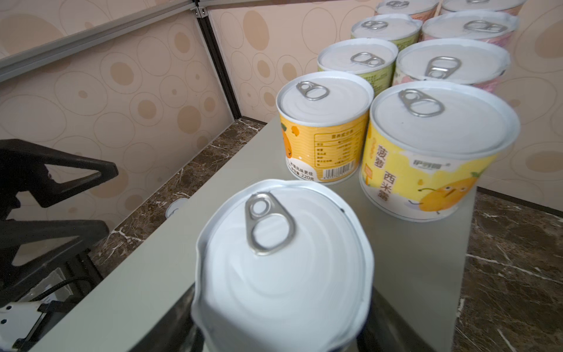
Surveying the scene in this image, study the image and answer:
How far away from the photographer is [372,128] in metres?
0.131

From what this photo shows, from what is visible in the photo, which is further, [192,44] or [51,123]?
[192,44]

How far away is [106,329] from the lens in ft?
0.429

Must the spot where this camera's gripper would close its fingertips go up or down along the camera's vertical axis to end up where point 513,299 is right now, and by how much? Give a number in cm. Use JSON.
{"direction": "down", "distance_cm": 17.2}

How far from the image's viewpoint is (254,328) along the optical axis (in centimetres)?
6.6

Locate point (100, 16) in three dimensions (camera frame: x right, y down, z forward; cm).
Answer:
(-46.1, -37.6, 50.1)

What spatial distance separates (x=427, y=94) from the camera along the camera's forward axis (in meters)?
0.138

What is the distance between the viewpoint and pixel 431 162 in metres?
0.107

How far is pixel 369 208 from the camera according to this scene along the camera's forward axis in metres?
0.157

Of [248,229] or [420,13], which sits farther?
[420,13]

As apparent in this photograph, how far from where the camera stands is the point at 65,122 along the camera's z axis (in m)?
0.514

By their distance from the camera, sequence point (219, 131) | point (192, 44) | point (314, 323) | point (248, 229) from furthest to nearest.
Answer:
point (219, 131) > point (192, 44) > point (248, 229) > point (314, 323)

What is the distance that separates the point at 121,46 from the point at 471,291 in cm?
102.1

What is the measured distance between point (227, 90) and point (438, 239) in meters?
0.917

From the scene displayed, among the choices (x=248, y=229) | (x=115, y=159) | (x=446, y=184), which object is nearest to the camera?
(x=248, y=229)

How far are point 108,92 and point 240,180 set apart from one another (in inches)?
24.90

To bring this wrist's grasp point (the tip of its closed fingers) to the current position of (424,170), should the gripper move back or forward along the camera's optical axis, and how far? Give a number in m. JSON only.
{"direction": "forward", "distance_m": 0.018}

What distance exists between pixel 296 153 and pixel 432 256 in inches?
4.53

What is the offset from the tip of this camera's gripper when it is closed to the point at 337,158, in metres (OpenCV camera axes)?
(0.046, -0.062, 0.063)

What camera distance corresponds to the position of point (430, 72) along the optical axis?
156 mm

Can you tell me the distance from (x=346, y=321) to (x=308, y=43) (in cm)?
65.3

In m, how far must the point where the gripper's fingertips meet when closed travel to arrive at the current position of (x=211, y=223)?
0.043

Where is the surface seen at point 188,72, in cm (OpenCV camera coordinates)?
(-34.8, -36.0, 74.1)

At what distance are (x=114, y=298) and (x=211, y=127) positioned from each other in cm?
83.5

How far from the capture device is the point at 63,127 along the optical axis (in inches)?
20.22

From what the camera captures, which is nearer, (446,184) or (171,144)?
(446,184)

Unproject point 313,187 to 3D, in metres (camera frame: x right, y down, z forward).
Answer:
(0.016, 0.006, 0.099)
